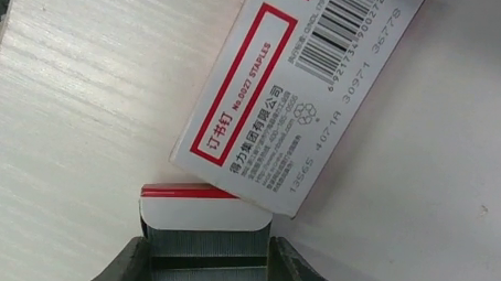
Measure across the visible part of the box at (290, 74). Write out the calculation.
Actual size ≈ 3.8 cm
Endpoints: (228, 37), (354, 112)
Size in pixels = √((354 − 228)² + (112 − 37)²) = 147 px
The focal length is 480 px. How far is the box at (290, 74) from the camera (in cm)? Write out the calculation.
Distance from the camera = focal length × actual size ÷ size in pixels = 480 × 3.8 ÷ 147 = 12.4 cm
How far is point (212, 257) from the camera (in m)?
0.142
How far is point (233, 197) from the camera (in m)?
0.135
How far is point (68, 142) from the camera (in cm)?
14.4
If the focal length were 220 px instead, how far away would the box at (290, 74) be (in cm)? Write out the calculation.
Distance from the camera = focal length × actual size ÷ size in pixels = 220 × 3.8 ÷ 147 = 5.7 cm
